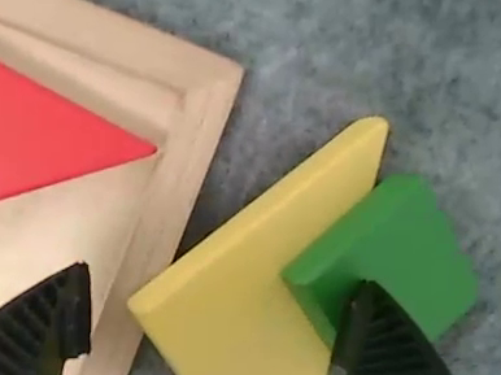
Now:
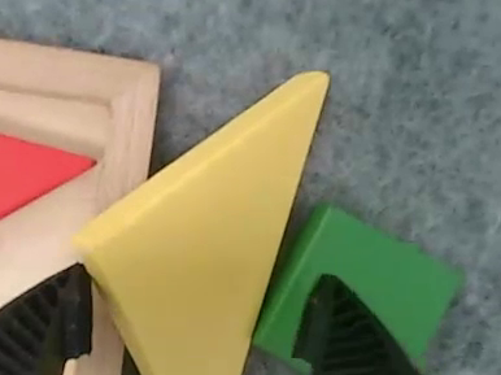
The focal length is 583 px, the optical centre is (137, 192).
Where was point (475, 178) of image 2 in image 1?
out of view
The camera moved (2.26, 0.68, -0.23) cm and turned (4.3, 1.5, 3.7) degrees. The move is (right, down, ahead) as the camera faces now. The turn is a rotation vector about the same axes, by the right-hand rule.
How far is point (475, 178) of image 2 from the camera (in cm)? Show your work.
Same point in image 1: out of view, so can't triangulate
Depth by eye ≈ 14.2 cm
